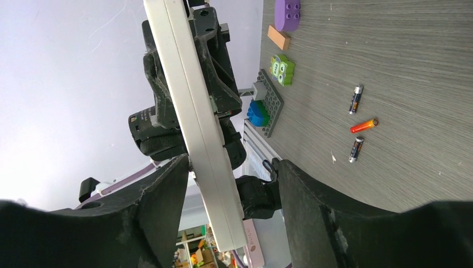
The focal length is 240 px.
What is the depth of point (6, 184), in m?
0.630
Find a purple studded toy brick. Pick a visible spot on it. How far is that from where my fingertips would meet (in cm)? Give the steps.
Where the fingertips would meet: at (232, 162), depth ≈ 14.9 cm
Purple studded toy brick: at (284, 23), depth ≈ 44.3 cm
Ahead = object depth − fingertip depth = 44.3 − 14.9 = 29.4 cm
Right of the fingertips ≈ 9.0 cm
Down from the fingertips ≈ -22.2 cm
Total distance = √(ahead² + right² + down²) = √(29.4² + 9.0² + (-22.2)²) = 37.9 cm
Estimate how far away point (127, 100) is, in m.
0.633
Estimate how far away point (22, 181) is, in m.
0.640
